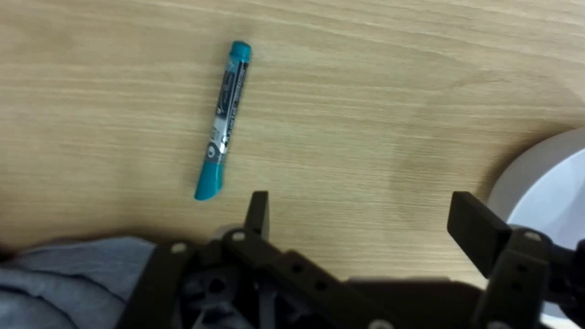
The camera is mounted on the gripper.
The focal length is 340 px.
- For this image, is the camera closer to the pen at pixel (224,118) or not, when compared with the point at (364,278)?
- Yes.
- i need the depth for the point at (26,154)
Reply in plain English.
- The point at (26,154) sits about 28.1cm away.
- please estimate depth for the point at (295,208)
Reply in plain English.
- It's about 31.2cm away.
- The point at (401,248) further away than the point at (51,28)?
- Yes.
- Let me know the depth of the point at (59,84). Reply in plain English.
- About 26.0cm from the camera.
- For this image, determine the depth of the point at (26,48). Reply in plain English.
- I'd estimate 25.0cm.
